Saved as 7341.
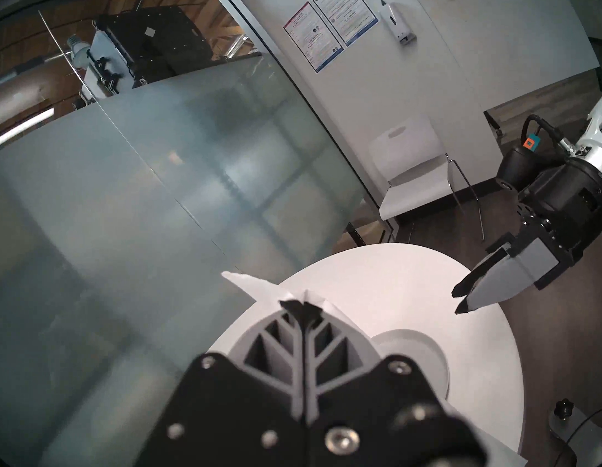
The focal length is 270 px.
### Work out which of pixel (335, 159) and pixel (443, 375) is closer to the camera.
pixel (443, 375)

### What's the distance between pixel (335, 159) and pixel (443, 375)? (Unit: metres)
1.80 m

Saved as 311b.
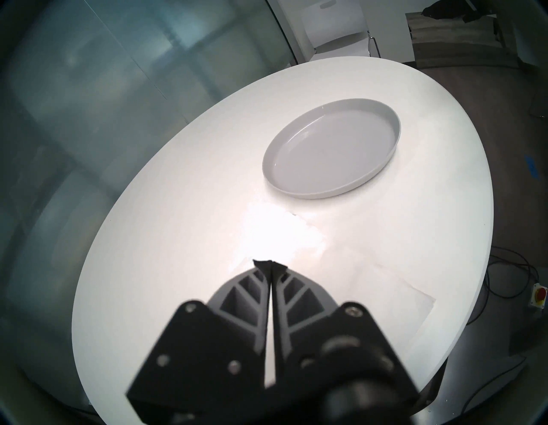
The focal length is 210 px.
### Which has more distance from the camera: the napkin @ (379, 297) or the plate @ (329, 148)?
the plate

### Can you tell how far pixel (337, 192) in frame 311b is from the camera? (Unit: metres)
0.22 m

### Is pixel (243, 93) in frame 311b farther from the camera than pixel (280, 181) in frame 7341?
nope

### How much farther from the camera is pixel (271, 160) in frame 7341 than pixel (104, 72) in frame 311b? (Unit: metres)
0.87 m

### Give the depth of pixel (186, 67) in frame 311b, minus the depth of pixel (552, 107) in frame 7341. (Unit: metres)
-1.07 m

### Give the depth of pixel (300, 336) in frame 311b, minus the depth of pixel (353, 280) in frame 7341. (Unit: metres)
-0.62 m

